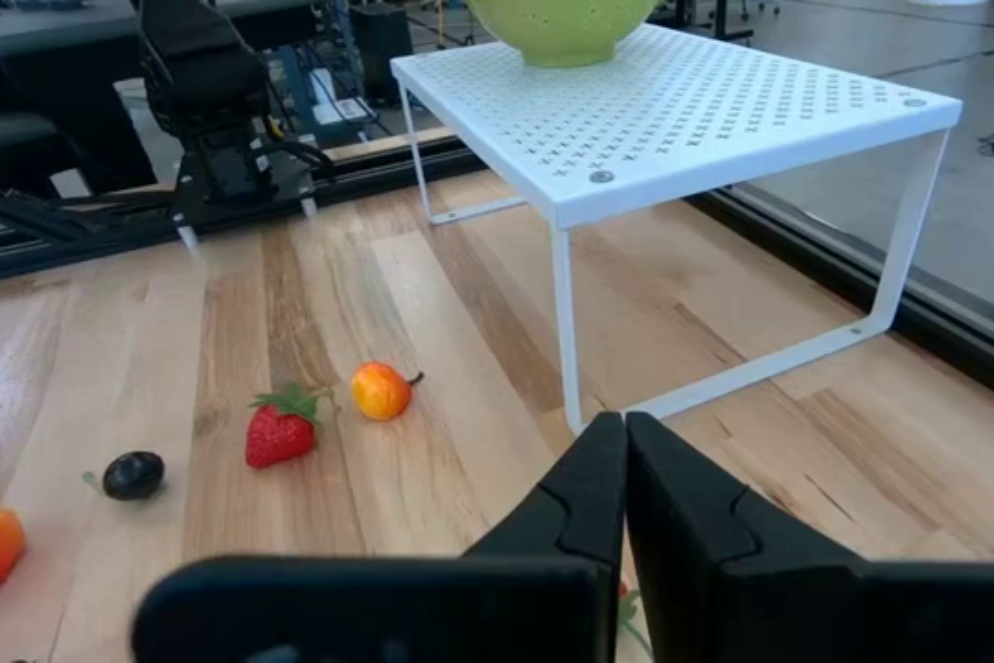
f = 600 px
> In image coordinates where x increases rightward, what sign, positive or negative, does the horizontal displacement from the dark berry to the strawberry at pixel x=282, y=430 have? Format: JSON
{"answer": "positive"}
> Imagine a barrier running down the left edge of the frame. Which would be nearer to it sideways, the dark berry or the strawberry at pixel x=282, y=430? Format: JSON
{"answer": "the dark berry"}
